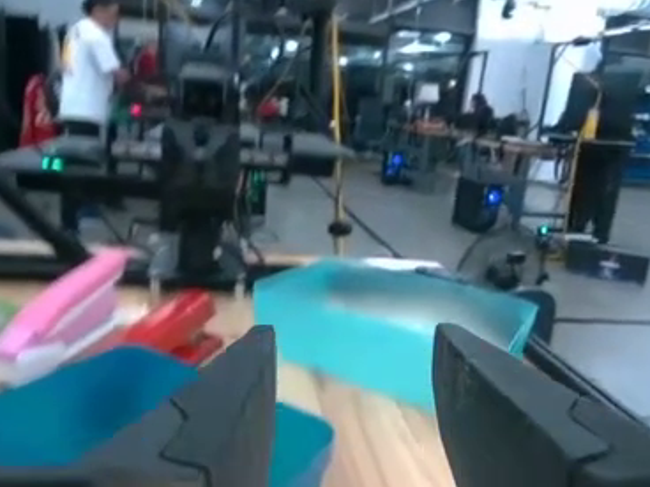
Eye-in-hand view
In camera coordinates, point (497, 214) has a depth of 4.78 meters.
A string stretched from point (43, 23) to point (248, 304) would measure 5.27 meters.
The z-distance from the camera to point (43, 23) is 4.95 meters.
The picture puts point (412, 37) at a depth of 5.38 meters.
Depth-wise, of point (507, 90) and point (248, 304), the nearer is point (248, 304).
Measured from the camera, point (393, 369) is 0.51 meters away.
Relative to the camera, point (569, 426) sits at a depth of 0.07 meters.
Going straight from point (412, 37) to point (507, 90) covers 1.01 meters.
